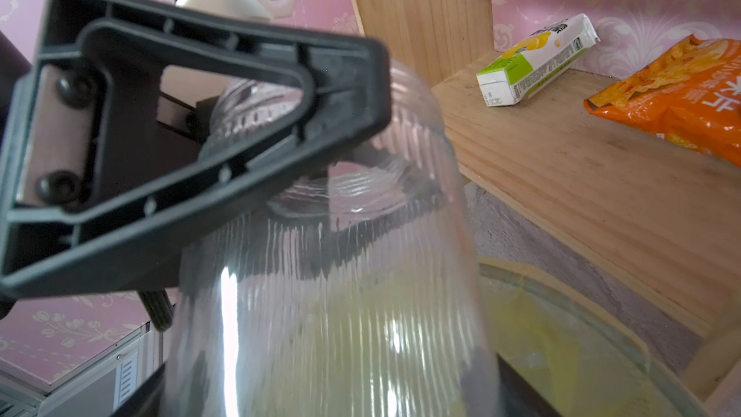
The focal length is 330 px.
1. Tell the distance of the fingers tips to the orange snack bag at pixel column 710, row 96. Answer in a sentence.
The orange snack bag at pixel column 710, row 96 is located 34.6 cm from the end effector's fingertips.
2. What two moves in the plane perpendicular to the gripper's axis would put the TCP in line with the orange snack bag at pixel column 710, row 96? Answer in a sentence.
In the gripper frame, pointing the fingers straight at the orange snack bag at pixel column 710, row 96 calls for a shift of 28.8 cm to the right and 3.2 cm up.
